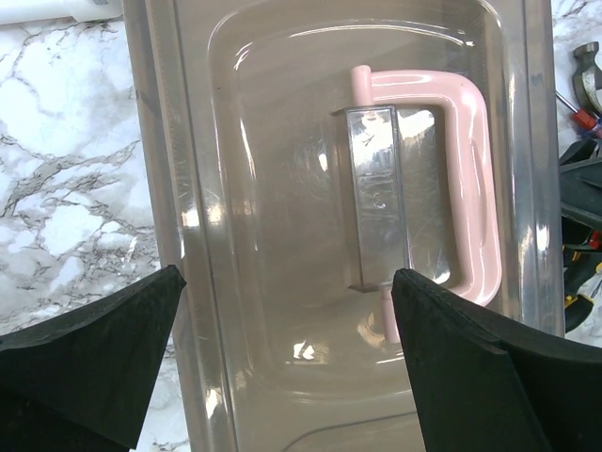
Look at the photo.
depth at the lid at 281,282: 0.16 m
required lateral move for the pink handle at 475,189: Right
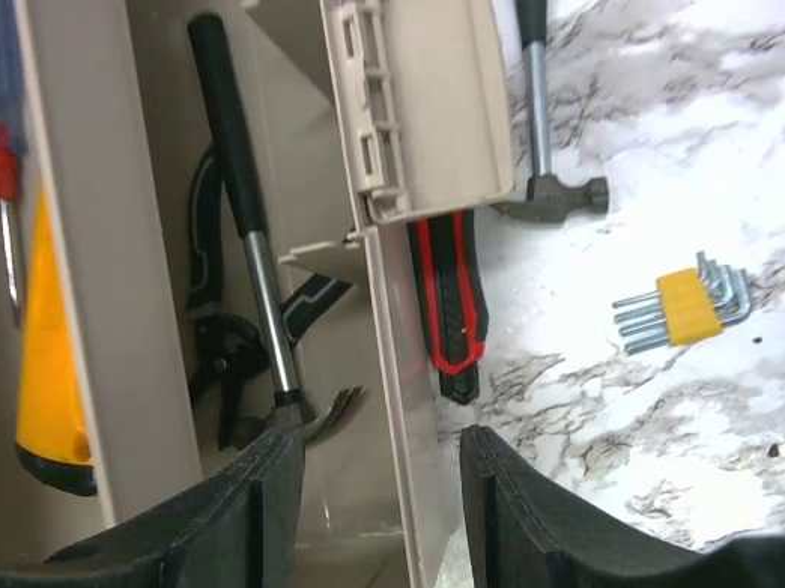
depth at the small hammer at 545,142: 0.29 m
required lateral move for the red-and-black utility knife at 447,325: Right
